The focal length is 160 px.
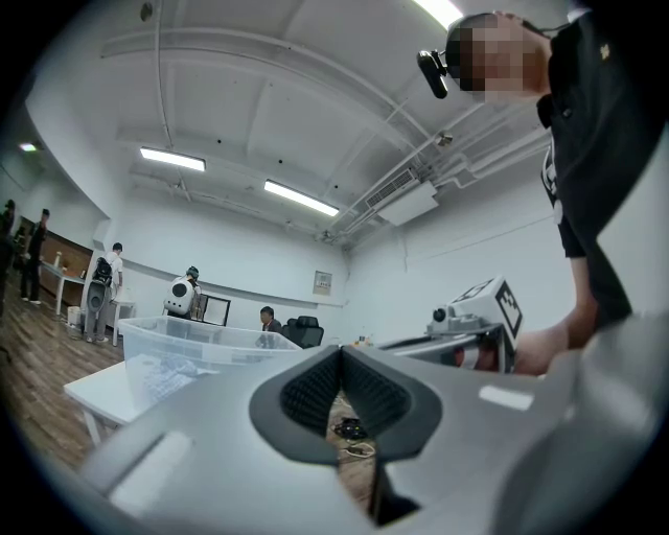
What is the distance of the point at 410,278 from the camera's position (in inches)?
99.04

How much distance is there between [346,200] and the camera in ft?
9.833

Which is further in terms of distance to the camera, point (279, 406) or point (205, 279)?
point (205, 279)

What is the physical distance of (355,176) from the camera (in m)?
2.498

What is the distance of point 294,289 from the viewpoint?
3.379m

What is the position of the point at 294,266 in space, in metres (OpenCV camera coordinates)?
(-1.046, 0.044, 3.487)

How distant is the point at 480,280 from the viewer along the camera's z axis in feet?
5.190

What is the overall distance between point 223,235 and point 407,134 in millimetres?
3726

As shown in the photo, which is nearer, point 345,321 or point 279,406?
point 279,406

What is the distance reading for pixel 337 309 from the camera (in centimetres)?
384.3

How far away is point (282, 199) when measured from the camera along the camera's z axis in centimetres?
299.0

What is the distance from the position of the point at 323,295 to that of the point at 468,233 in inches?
122.86

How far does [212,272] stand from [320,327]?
2.365 metres

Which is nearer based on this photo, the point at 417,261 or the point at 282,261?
the point at 417,261

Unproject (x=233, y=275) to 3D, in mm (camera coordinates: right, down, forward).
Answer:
(-2133, 206, 2792)

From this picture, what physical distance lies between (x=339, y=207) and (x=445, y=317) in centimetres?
303.3

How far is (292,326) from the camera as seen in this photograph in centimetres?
225.9

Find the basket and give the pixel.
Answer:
(183, 349)
